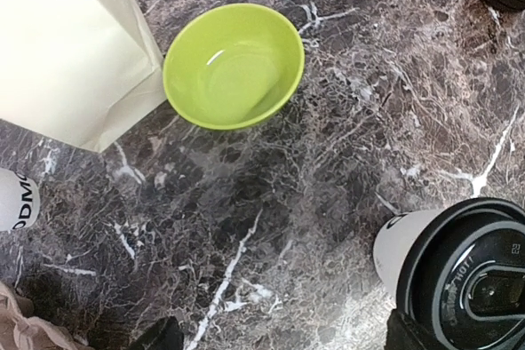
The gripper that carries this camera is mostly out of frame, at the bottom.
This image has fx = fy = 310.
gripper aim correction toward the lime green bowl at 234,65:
4 cm left, 7 cm up
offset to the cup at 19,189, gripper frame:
28 cm left, 3 cm down, 16 cm forward
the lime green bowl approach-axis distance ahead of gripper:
21 cm
